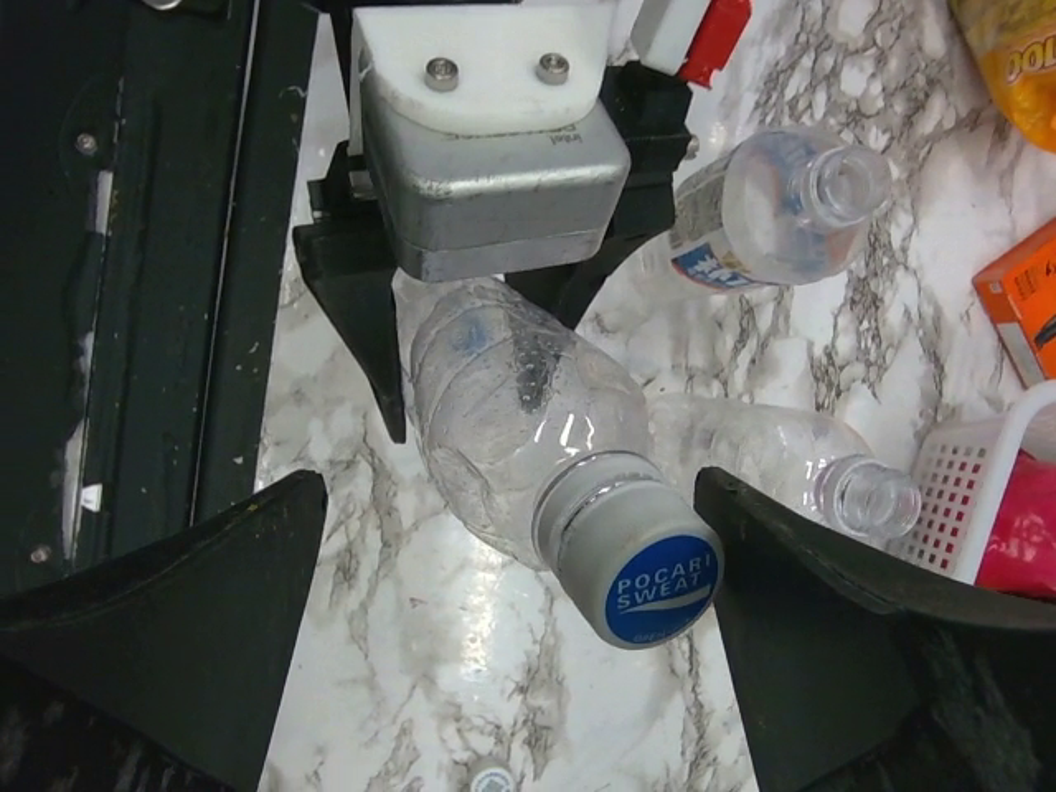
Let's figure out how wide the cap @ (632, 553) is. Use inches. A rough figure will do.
approximately 1in
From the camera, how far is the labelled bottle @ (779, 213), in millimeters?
approximately 270mm
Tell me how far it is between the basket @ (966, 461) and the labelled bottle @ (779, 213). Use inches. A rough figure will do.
approximately 10in
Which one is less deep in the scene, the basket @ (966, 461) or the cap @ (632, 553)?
the cap
